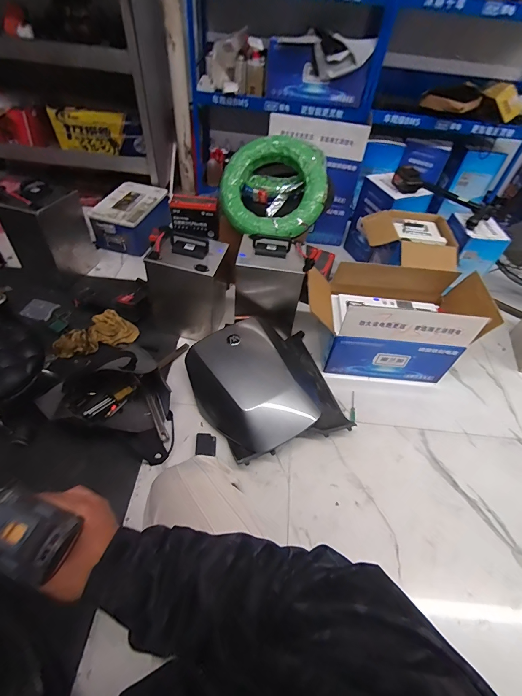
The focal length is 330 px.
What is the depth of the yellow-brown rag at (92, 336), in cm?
120.3
